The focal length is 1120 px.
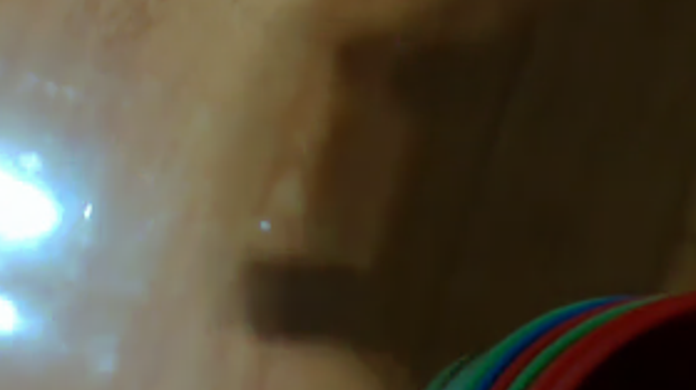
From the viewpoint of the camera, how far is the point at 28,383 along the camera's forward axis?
409 millimetres

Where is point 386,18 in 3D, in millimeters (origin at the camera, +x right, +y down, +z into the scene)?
(14, -66, 425)

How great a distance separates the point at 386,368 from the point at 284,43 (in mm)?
130

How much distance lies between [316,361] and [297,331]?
0.55 inches

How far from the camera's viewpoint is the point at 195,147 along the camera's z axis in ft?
1.363

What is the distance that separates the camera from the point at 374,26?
1.392ft

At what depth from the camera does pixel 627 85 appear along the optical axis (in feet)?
1.453

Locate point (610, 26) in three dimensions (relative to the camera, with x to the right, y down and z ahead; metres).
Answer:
(0.100, -0.064, 0.440)

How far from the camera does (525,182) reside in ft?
1.438

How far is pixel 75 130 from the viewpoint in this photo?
0.407 m

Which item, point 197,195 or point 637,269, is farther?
point 637,269

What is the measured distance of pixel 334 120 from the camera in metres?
0.424

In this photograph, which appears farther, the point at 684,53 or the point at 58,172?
the point at 684,53

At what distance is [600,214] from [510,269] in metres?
0.041

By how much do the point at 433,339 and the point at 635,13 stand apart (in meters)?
0.147

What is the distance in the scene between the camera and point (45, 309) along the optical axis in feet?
1.342

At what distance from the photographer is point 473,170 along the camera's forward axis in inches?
17.10

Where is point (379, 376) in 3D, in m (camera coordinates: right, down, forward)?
(0.012, 0.070, 0.433)

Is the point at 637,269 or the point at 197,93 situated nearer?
the point at 197,93

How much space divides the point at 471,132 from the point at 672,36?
0.284 ft

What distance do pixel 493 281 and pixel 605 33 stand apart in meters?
0.104
